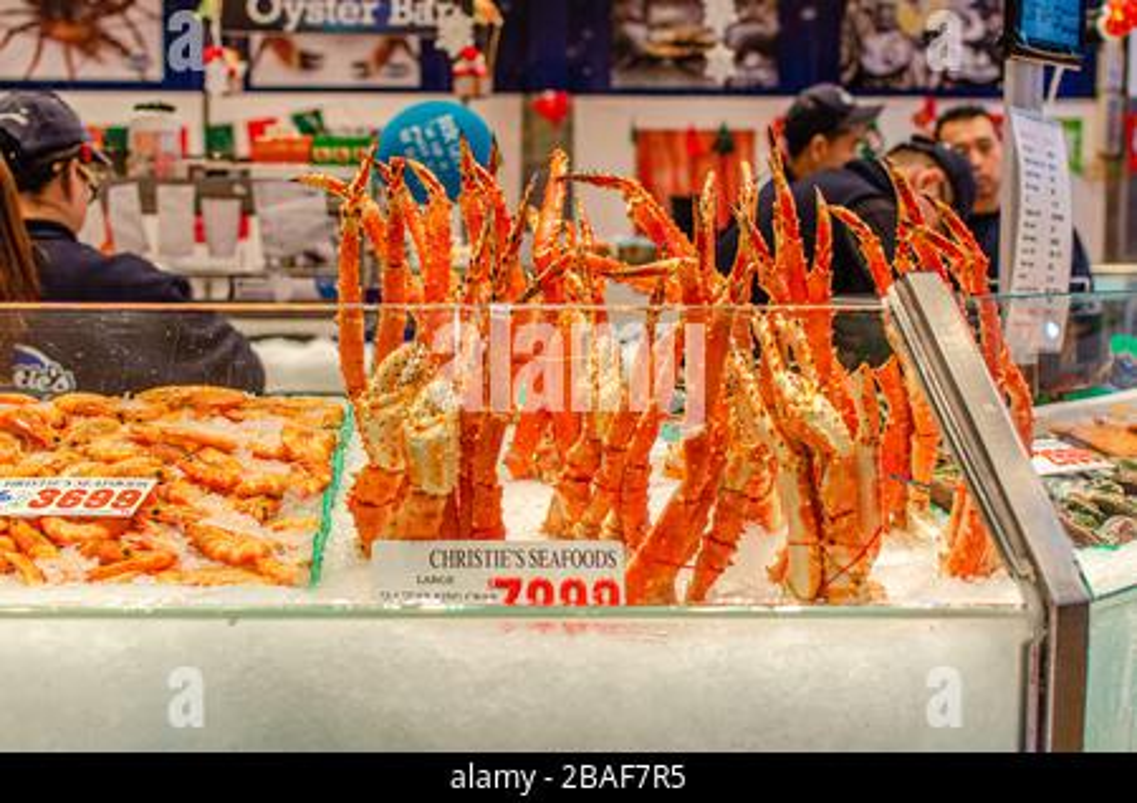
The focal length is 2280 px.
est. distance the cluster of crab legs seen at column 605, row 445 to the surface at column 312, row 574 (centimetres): 28
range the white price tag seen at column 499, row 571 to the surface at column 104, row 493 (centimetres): 41
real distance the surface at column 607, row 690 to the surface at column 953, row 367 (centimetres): 39
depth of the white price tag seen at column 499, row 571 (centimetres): 187
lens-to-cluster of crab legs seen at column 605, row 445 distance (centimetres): 202
